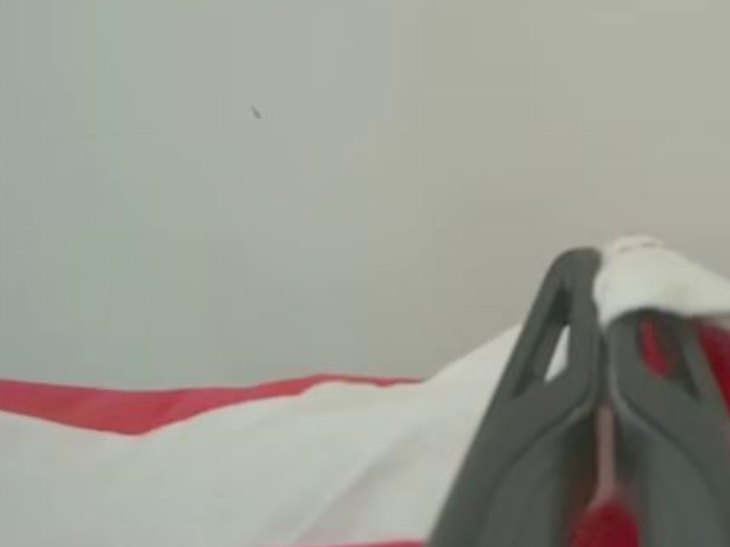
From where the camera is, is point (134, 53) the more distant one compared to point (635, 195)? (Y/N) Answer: Y.
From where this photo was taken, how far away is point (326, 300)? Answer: 565 millimeters.
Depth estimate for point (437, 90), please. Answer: 453 millimeters.
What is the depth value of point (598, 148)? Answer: 419 millimeters.
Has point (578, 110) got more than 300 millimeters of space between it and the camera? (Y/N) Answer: Y.
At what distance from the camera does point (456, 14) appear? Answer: 427 millimeters.
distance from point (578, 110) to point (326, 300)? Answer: 222 millimeters.
